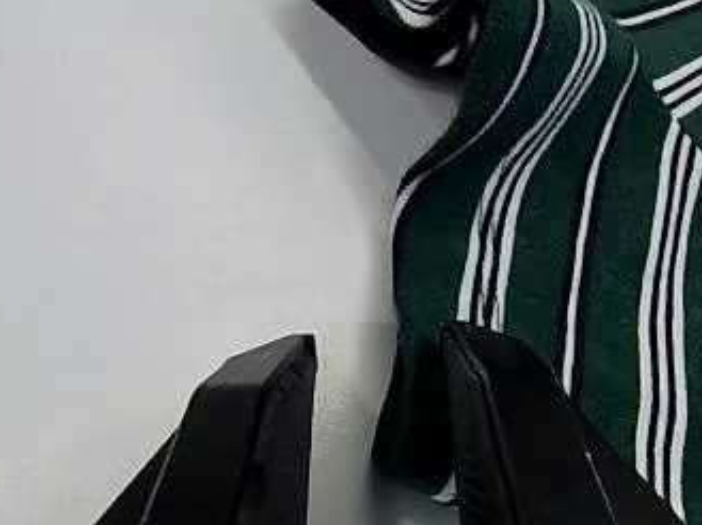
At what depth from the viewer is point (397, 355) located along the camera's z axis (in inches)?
4.46

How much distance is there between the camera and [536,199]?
0.130 meters

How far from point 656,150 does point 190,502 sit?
0.402 ft

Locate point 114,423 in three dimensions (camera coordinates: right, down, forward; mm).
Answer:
(-37, 25, 97)

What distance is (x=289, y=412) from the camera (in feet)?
0.251

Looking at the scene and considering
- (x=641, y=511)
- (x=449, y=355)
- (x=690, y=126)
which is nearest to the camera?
(x=641, y=511)

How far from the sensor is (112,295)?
4.13 inches

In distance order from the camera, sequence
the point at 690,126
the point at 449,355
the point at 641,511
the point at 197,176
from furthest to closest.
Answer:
the point at 690,126 → the point at 197,176 → the point at 449,355 → the point at 641,511

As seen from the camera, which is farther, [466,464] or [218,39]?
[218,39]

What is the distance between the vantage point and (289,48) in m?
0.140

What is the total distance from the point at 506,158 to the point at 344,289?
41 mm

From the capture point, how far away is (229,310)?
111 mm

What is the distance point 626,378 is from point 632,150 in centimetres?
4.8

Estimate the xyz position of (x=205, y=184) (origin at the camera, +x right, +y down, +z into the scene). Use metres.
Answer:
(-0.027, -0.014, 0.120)

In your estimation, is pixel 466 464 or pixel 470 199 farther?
pixel 470 199

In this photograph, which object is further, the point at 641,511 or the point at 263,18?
the point at 263,18

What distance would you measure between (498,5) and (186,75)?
6.0 cm

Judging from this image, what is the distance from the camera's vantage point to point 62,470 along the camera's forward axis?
0.301 ft

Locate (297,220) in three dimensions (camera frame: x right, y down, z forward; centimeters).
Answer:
(-1.0, -0.8, 12.4)

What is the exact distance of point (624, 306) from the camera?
0.130m

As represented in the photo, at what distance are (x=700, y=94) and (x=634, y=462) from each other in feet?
0.344

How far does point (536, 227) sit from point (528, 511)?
0.077 metres

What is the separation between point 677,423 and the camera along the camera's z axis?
0.413ft
